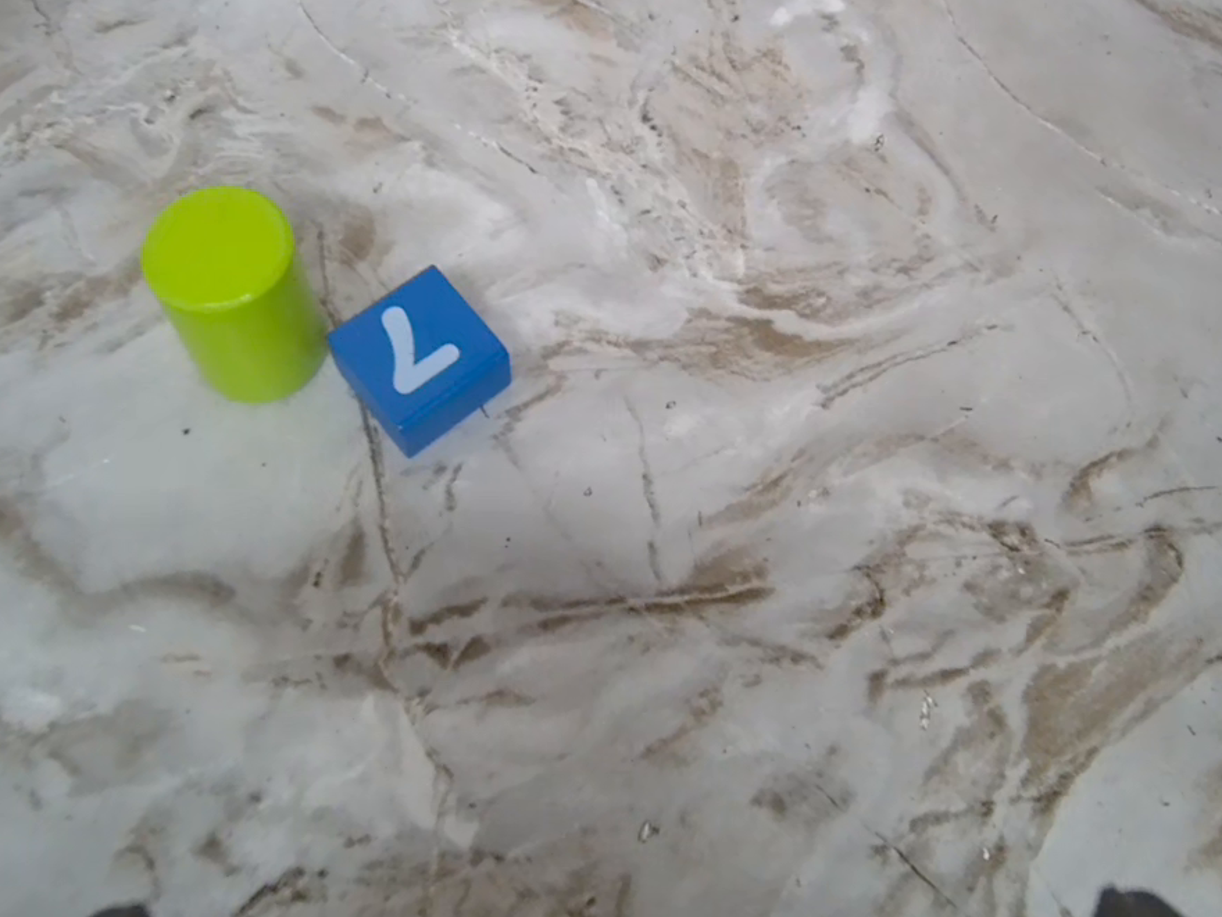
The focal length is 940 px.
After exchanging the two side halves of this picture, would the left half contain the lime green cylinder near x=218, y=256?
No
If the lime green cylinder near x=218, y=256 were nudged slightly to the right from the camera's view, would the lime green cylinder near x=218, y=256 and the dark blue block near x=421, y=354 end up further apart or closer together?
Closer together
